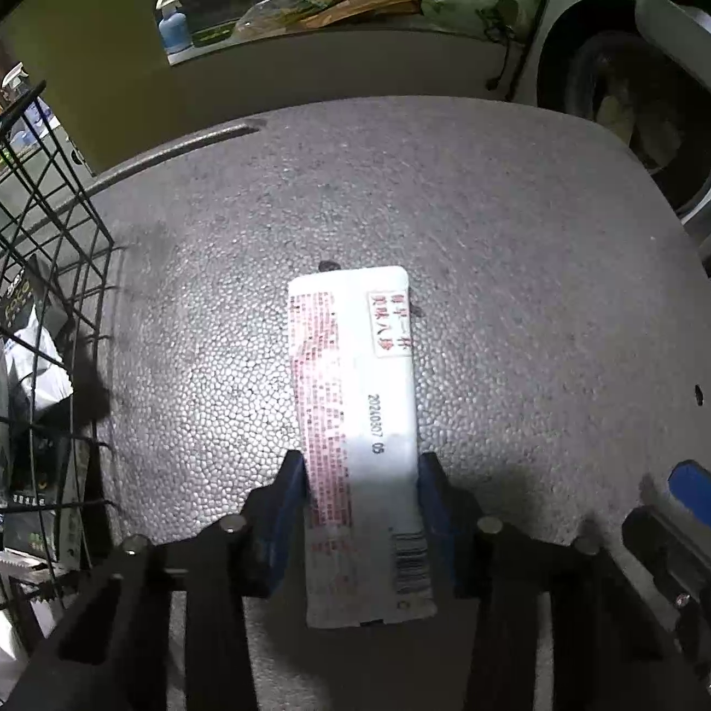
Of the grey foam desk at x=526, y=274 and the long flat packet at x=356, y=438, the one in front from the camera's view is the long flat packet.
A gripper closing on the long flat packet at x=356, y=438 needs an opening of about 4.3 centimetres.
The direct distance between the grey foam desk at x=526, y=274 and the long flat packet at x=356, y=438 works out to 12.9 centimetres.
